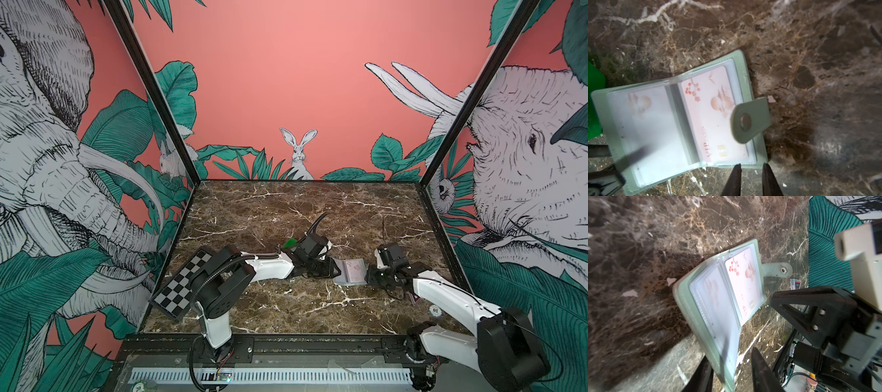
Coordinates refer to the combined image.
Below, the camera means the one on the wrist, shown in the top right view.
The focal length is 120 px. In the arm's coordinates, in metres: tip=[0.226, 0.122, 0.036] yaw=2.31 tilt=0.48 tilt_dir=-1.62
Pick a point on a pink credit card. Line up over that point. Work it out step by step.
Pink credit card: pixel (711, 118)
Where the gripper would land: (756, 157)
Error right in the picture ≈ -0.045 m
Error up in the picture ≈ 0.033 m
Picture right, in the arm's axes = (cos(yaw), sin(yaw)) = (cos(2.31), sin(2.31)) = (-0.674, 0.739)
Picture up, in the arm's axes = (-sin(yaw), cos(yaw)) = (-0.739, -0.674)
Move = error right × picture right + error up × picture up = -0.045 × (-0.674, 0.739) + 0.033 × (-0.739, -0.674) = (0.006, -0.055) m
Goal = tip + move = (0.226, 0.122) + (0.006, -0.055) = (0.232, 0.067) m
Distance to move = √(0.006² + (-0.055)²) = 0.055 m
Lined up already (within 0.02 m)? 0.055 ≥ 0.02, so no
